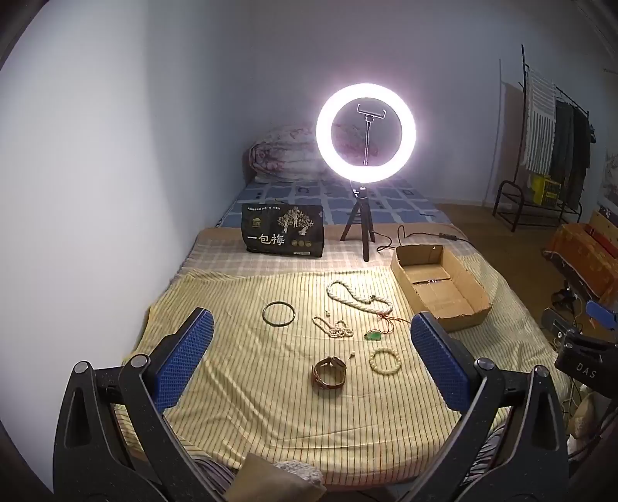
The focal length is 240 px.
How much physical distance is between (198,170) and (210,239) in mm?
254

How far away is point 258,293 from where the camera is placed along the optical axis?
549 mm

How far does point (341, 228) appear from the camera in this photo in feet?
2.73

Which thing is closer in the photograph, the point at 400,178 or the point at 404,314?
the point at 404,314

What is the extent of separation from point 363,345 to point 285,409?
0.19 metres

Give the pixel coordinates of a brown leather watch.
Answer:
(329, 373)

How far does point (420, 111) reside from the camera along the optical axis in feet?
5.21

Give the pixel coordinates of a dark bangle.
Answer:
(279, 313)

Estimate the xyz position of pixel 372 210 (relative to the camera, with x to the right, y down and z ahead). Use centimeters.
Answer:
(27.4, -14.6, 100.9)

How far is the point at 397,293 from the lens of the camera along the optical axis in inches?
21.14

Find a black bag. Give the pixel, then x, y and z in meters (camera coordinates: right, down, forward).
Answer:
(283, 230), at (-0.073, -0.038, 0.665)

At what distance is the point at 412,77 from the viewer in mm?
1431

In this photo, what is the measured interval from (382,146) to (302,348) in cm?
51.6

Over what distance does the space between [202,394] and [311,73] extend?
1.92 metres

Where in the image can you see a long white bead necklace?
(357, 299)

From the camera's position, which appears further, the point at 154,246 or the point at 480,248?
the point at 480,248

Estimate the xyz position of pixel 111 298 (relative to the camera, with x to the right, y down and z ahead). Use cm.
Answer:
(-39.3, 10.9, 34.1)

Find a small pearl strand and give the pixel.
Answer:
(334,328)

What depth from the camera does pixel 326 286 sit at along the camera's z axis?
0.57 meters

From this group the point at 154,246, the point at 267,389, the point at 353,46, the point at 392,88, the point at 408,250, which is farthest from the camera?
the point at 392,88

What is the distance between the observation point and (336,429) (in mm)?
281

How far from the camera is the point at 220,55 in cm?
76.4

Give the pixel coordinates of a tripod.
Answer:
[365,133]
